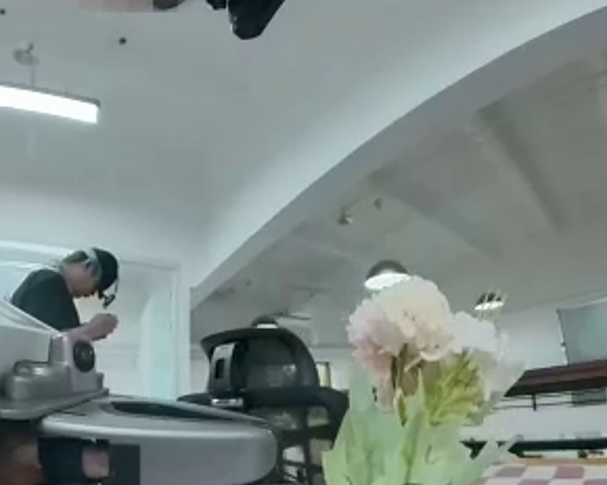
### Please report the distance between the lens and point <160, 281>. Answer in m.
3.542

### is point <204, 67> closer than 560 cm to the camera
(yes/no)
Yes

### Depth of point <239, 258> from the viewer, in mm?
2804

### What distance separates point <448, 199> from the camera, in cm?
371.9

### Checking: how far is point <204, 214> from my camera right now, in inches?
147.2

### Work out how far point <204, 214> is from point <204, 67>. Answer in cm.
158.4

